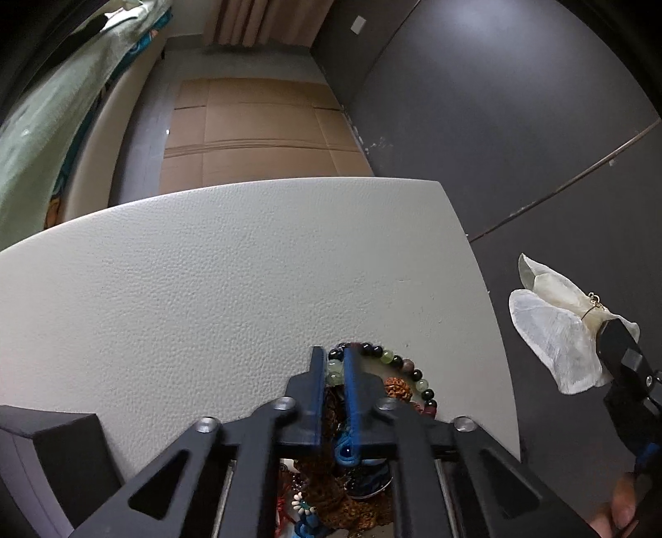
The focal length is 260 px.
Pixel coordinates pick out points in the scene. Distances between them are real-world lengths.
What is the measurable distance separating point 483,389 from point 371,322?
0.377 feet

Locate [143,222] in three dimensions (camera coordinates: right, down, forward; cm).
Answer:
(-10.8, -3.7, 11.2)

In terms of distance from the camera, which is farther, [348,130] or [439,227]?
[348,130]

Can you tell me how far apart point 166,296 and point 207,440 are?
0.269 feet

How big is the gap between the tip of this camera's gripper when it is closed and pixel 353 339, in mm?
17

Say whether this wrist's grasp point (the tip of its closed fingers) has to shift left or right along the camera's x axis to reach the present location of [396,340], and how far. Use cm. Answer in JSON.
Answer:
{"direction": "right", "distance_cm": 3.9}

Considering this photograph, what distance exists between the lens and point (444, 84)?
0.463 meters

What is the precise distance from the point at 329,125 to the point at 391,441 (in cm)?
101.3

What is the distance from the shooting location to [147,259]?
4.29 inches

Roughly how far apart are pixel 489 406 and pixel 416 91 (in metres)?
0.780

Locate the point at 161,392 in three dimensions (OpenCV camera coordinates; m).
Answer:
(-0.083, 0.051, 0.095)

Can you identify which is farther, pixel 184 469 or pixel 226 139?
pixel 226 139

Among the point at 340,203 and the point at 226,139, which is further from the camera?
the point at 226,139

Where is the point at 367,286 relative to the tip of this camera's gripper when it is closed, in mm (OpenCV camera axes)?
(21, -36, 23)

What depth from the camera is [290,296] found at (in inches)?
5.29

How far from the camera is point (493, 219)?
47.6cm

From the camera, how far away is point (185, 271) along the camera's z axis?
0.381ft

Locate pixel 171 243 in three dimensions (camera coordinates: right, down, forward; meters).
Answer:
(-0.087, -0.024, 0.117)

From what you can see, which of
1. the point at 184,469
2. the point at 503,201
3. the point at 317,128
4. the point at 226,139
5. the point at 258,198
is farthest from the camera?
the point at 317,128

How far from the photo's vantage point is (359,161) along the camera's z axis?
32.28 inches

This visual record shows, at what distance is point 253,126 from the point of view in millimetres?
703

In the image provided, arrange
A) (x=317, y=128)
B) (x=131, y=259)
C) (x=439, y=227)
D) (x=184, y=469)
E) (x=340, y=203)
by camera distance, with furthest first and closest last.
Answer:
(x=317, y=128), (x=439, y=227), (x=340, y=203), (x=131, y=259), (x=184, y=469)

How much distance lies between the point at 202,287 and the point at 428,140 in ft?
2.275

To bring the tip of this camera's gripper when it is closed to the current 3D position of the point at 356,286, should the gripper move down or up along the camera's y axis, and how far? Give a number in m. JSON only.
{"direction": "up", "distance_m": 0.036}

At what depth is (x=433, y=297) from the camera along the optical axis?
6.68 inches

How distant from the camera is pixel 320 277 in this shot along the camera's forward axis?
0.472 ft

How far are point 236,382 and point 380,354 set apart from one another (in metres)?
0.079
